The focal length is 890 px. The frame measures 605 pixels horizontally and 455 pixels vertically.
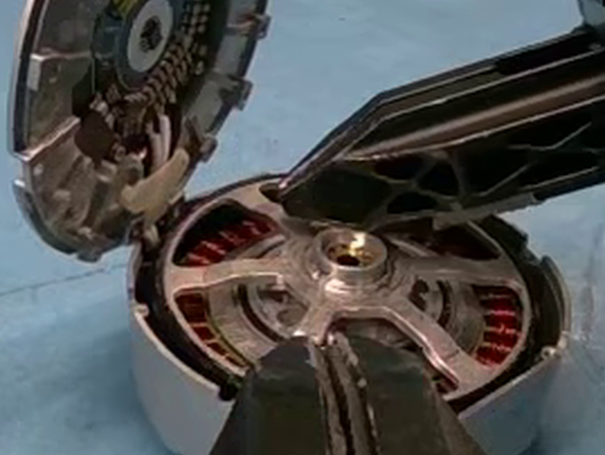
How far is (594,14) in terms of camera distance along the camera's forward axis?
173 mm

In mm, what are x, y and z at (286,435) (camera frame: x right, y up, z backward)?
(-1, -18, -76)

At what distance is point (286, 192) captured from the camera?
0.607 feet

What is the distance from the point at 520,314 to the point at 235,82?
77 mm

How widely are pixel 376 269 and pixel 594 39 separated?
6.1 centimetres

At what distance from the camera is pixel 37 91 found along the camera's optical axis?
0.131 m

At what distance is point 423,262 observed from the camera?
186mm

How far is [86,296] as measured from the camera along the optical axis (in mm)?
220

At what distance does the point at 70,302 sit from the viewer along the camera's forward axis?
0.217 metres

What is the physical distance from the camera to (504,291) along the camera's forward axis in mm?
184

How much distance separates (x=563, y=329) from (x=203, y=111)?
8.5 centimetres

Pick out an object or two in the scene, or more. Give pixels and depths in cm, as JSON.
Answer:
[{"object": "lid", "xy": [149, 37], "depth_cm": 15.9}, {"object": "motor housing", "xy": [181, 390], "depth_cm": 16.1}]

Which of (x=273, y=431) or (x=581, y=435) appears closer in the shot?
(x=273, y=431)

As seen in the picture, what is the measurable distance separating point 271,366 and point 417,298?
0.311ft

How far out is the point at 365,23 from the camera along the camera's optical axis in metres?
0.424

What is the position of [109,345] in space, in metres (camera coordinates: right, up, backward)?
(-0.045, -0.029, -0.206)
